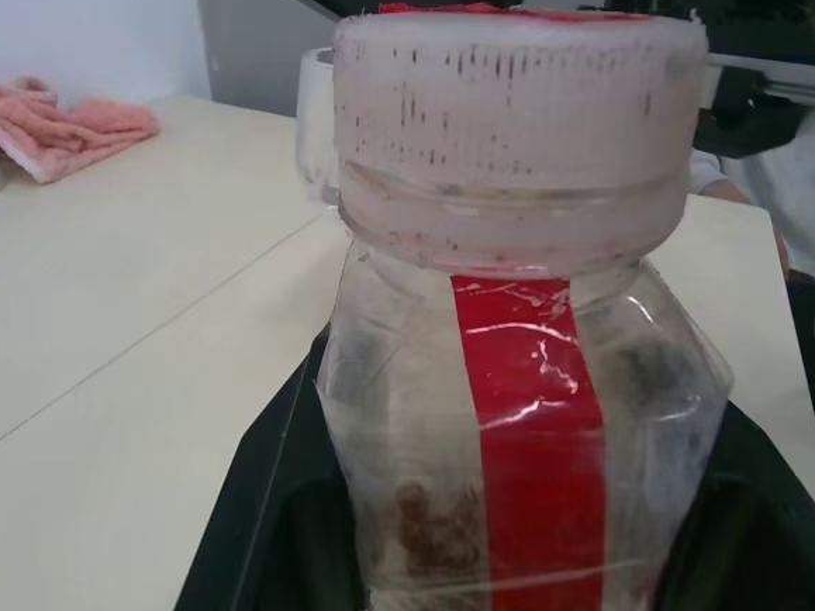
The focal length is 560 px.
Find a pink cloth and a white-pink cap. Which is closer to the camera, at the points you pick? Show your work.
Pink cloth: pixel (55, 142), depth: about 51.5 cm
White-pink cap: pixel (465, 111), depth: about 5.5 cm
Comparison: 5.5 < 51.5
Closer: white-pink cap
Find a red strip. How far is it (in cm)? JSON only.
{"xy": [539, 523], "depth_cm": 5.8}
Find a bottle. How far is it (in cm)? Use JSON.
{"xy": [562, 372], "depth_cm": 5.7}
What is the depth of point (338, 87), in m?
0.062
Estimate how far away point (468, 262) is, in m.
0.059
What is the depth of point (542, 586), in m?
0.060
